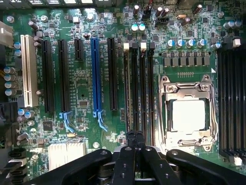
How far is the processor socket near column 188, row 113 from me, looking through this camera? Reply in plain English.
Answer:
Estimated at 193 mm.
Find the distance between the surface at column 177, row 139 and the camera. Reply in plain English.
Answer:
It's roughly 196 mm from the lens.
What distance separates the surface at column 59, row 132 from the camera? Reply in plain English.
Answer:
Maybe 196 mm.
How far back from the lens is the surface at column 217, row 38? Reply in plain English.
Answer:
I'd say 198 mm.
Say how far the processor socket near column 188, row 113 is from the surface at column 32, row 40. Reply in plain English.
Answer:
Roughly 215 mm.
Has the surface at column 29, row 70 got more than 400 mm of space between it and the camera? Yes or no?
Answer:
No.
What's the range from the camera to the surface at column 32, row 40? Reply in plain English.
Answer:
183 mm.
What's the length of the vector from the surface at column 59, row 132 to the surface at column 17, row 109? Reply in plain English.
Answer:
They're about 59 mm apart.
